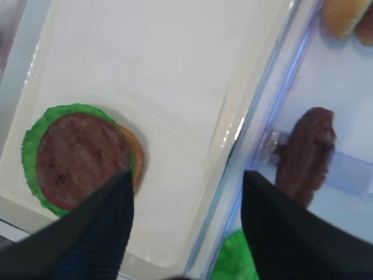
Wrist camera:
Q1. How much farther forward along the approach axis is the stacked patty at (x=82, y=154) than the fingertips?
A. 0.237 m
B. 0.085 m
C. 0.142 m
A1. C. 0.142 m

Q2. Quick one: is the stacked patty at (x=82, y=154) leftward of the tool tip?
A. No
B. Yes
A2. B. Yes

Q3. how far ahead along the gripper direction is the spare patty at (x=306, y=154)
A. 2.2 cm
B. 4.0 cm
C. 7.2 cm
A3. C. 7.2 cm

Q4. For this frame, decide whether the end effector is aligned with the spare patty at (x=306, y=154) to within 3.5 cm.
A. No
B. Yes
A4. A. No

